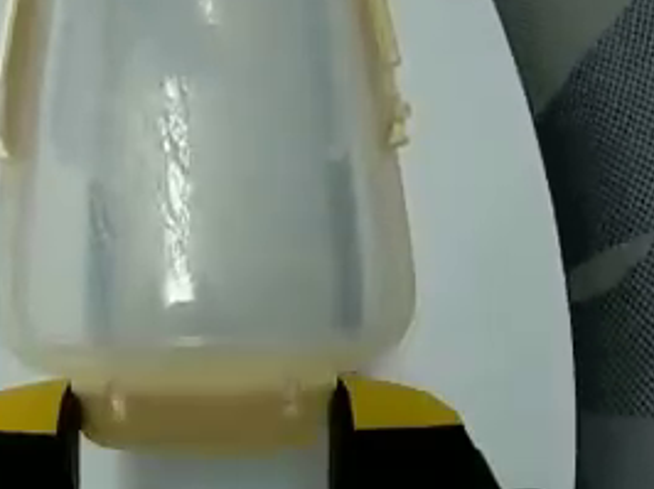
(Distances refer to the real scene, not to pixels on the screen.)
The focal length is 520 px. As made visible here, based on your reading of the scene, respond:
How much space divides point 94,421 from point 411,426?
0.225ft

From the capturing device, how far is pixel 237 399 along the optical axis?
0.11 metres

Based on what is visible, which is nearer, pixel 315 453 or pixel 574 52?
pixel 315 453

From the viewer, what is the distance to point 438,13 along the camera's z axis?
258 millimetres

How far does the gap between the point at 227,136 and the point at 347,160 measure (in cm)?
4.2

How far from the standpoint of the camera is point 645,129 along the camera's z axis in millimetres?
227

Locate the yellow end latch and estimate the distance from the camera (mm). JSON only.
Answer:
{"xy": [202, 414], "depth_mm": 113}

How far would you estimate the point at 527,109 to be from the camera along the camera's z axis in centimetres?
25.5

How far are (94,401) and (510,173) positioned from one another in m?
0.21

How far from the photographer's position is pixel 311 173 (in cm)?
17.3

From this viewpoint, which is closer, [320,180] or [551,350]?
[320,180]

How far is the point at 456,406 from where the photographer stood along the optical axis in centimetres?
21.8

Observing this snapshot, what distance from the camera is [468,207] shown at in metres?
0.24

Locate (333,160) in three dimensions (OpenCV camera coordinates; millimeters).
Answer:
(2, -28, 176)

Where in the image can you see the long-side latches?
(382, 50)

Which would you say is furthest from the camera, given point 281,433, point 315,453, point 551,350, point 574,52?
point 574,52

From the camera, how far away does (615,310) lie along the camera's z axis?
0.799ft

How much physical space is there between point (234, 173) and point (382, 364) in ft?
0.34

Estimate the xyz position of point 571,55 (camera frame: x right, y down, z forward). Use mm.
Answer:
(143, -97, 259)
